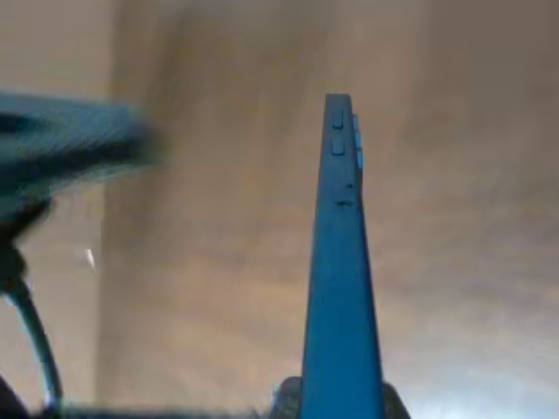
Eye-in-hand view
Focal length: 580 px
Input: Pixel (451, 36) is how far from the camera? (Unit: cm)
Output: 28.1 centimeters.
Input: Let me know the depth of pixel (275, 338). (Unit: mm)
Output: 417 millimeters.
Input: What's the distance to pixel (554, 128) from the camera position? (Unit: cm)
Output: 22.5 centimeters.
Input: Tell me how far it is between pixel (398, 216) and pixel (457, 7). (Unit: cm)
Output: 11.2 centimeters.
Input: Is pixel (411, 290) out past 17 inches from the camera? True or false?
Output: False.
